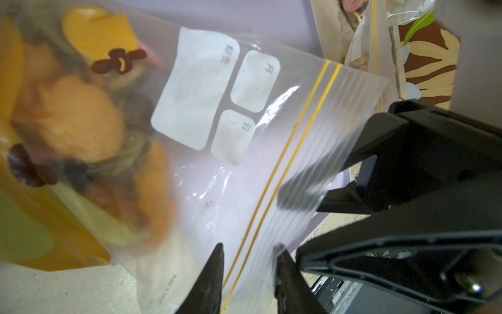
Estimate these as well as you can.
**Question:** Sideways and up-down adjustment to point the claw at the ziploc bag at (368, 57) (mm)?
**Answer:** 171 mm to the right; 92 mm up

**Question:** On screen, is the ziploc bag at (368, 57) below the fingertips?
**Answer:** no

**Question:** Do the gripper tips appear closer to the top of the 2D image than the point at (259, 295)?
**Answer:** yes

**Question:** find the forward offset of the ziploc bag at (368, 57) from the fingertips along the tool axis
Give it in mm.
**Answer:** 222 mm

